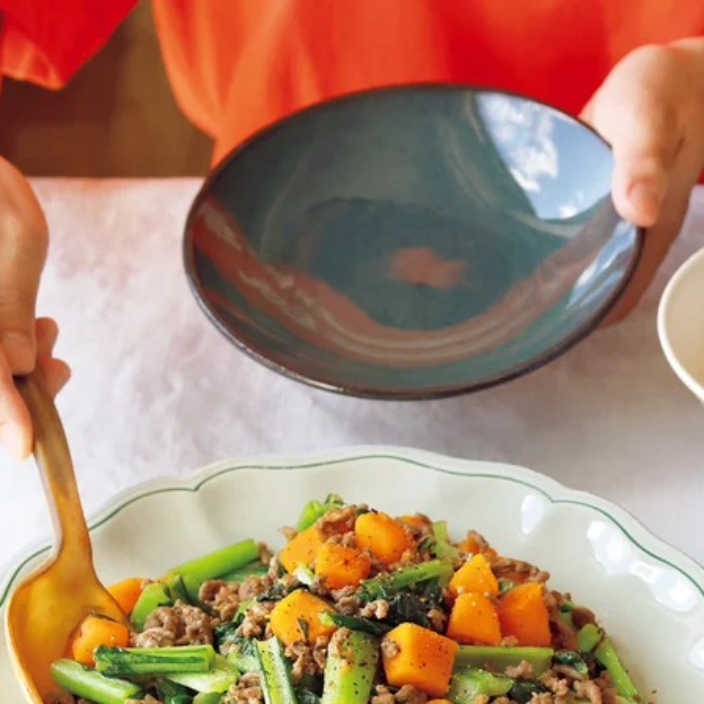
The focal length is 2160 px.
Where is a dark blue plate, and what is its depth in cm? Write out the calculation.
Location: (410, 239)
Endpoints: (187, 258), (634, 227)
Size in the image = sqrt((634 - 187)^2 + (258 - 227)^2) = 448 px
Real size ≈ 18.3 cm
Distance = focal length * real size / size in the image = 2160 * 18.3 / 448 = 88.2 cm
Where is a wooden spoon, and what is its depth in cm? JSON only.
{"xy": [55, 583], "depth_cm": 74.3}
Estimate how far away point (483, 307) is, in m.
0.868
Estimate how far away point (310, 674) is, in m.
0.701
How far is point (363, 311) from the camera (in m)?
0.865
